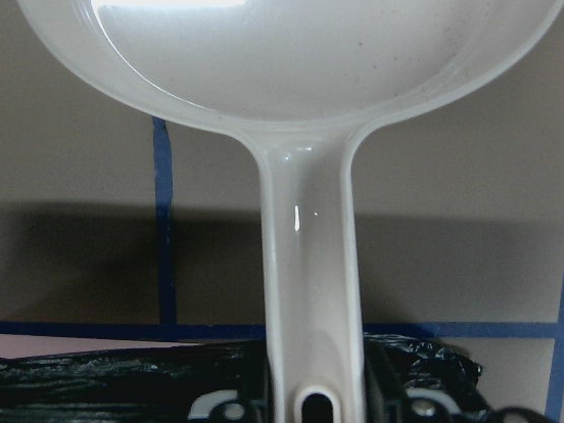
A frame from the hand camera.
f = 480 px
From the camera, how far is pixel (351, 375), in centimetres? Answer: Roughly 14.4 centimetres.
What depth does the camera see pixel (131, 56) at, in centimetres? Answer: It's roughly 22.5 centimetres from the lens.
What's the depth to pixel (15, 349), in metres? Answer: About 0.271 metres.
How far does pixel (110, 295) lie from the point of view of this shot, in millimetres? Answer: That's 269 millimetres.
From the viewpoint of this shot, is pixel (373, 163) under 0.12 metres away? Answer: no
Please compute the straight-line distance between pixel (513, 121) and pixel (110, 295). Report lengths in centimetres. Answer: It's about 23.7 centimetres.
